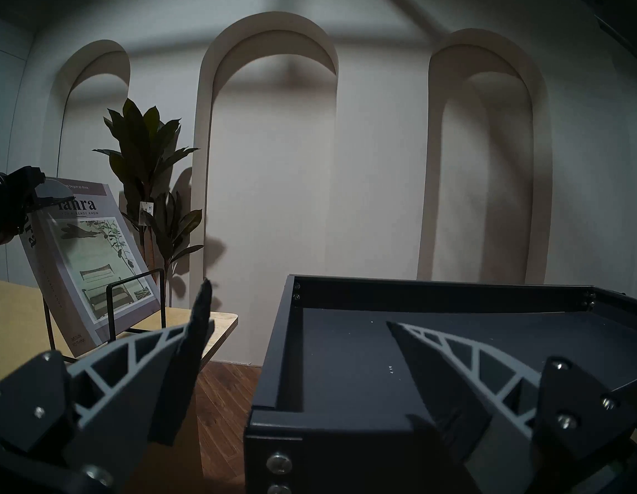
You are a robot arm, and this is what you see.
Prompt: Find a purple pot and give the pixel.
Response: purple pot not visible

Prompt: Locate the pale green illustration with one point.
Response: (x=94, y=259)

